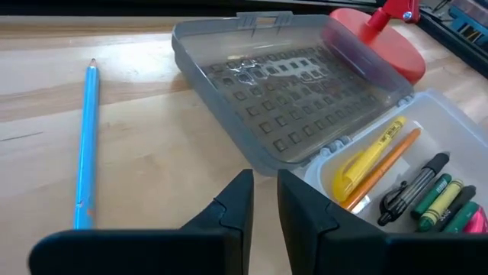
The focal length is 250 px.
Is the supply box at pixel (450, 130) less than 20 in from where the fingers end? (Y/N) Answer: Y.
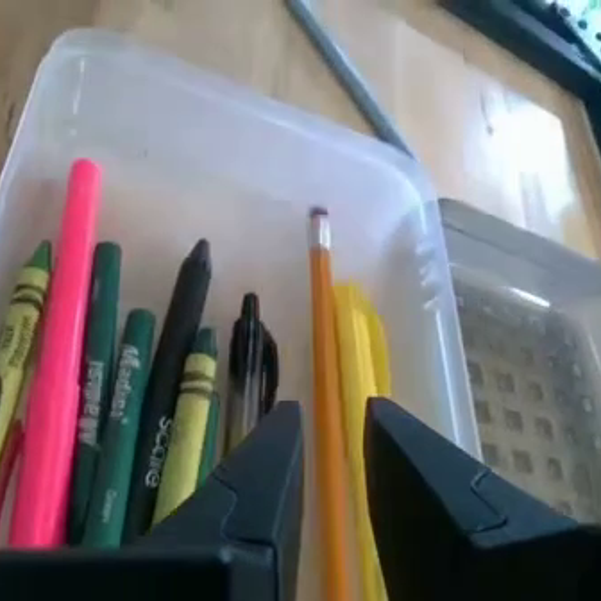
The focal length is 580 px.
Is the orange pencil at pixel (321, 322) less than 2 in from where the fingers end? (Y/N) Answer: N.
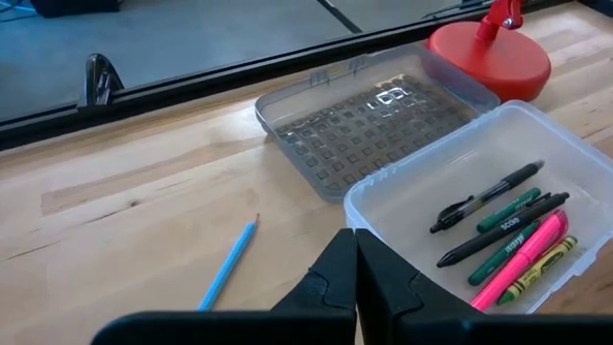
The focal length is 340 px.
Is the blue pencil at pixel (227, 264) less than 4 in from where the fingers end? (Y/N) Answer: N.
